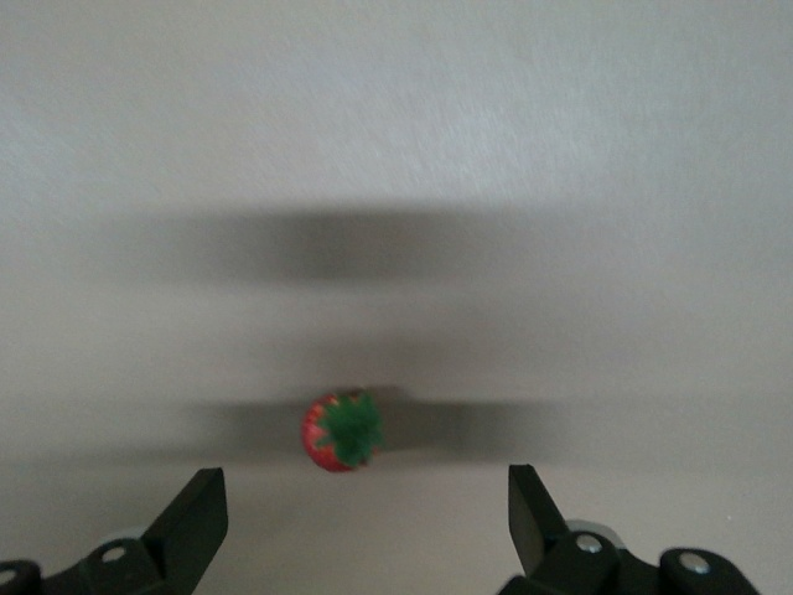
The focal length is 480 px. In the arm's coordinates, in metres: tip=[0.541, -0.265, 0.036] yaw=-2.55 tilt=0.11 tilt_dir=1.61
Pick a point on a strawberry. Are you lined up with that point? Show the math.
Strawberry: at (340, 430)
Where the gripper would land: (376, 429)
Offset right in the image ≈ -0.014 m
Offset up in the image ≈ 0.002 m
Image right, in the arm's axes = (cos(yaw), sin(yaw)) = (cos(-2.55), sin(-2.55)) = (-0.830, -0.558)
Image up, in the arm's axes = (-sin(yaw), cos(yaw)) = (0.558, -0.830)
Move = offset right × image right + offset up × image up = -0.014 × (-0.830, -0.558) + 0.002 × (0.558, -0.830) = (0.013, 0.006) m
Target = tip + move = (0.541, -0.265) + (0.013, 0.006) = (0.554, -0.259) m
Distance to move = √(0.013² + 0.006²) = 0.014 m
Lined up (within 0.02 m)? 0.014 < 0.02, so yes
